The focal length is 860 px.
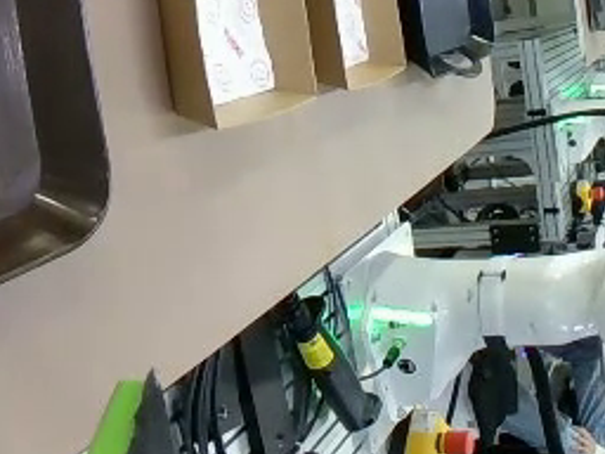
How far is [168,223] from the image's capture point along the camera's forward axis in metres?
0.476

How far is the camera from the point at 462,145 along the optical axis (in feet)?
3.186

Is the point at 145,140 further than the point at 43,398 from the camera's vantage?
Yes

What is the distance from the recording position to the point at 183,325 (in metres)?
0.484

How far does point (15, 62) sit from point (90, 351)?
0.471 feet

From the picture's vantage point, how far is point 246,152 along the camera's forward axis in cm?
55.4

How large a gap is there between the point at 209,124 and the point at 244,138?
0.068 meters

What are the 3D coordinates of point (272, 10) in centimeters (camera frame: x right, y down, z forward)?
(-2.2, -14.9, 58.1)

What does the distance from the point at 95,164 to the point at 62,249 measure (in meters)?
0.045

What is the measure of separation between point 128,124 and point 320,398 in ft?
1.857

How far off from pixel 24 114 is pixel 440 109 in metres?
0.604

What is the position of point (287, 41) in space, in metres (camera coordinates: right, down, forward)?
(-0.012, -0.130, 0.593)

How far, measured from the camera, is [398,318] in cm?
104.8

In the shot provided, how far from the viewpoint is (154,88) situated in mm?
467

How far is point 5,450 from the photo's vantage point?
1.180ft

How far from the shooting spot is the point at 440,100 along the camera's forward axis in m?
0.908

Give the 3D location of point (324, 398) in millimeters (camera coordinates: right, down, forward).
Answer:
(22, 189, 931)

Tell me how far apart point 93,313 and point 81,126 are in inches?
3.76

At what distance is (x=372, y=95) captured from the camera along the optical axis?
0.739 metres
